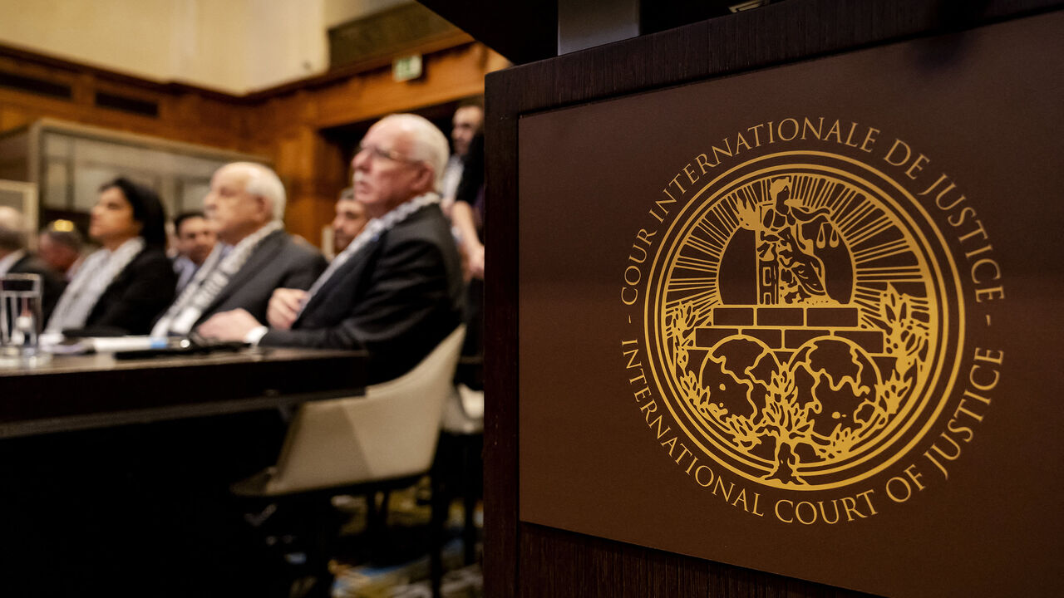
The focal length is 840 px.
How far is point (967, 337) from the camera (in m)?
0.668
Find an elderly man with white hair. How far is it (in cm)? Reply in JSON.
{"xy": [378, 263], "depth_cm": 192.4}
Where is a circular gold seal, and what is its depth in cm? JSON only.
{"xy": [804, 321], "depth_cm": 70.5}
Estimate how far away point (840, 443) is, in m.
0.693
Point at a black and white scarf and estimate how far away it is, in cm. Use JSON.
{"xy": [369, 237], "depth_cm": 203.1}
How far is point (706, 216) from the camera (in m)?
0.727
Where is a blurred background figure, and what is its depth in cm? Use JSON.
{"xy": [120, 266], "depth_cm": 280.9}
